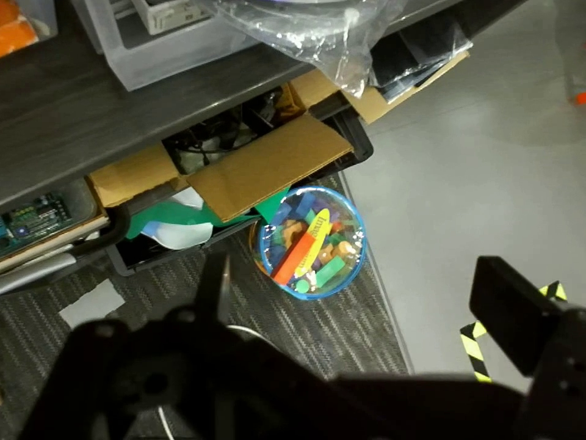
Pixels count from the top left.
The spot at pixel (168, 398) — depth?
11.3 cm
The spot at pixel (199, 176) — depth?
60.7 cm
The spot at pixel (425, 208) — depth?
201.4 cm
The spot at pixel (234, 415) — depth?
9.6 cm
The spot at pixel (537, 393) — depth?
8.3 cm
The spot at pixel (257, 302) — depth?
158.8 cm
